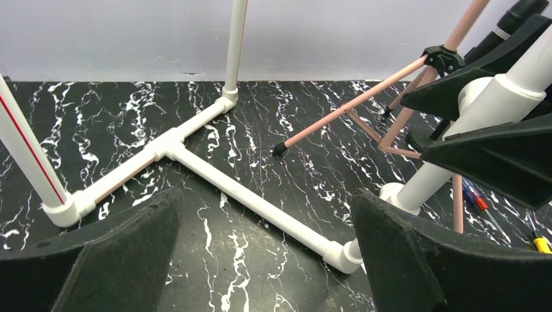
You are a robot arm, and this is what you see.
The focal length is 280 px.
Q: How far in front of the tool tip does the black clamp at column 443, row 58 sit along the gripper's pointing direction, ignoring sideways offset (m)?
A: Roughly 0.306 metres
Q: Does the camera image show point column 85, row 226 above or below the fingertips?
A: Below
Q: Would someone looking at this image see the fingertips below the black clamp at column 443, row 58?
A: Yes
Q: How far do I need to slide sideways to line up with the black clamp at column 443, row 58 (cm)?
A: 26.5 centimetres right
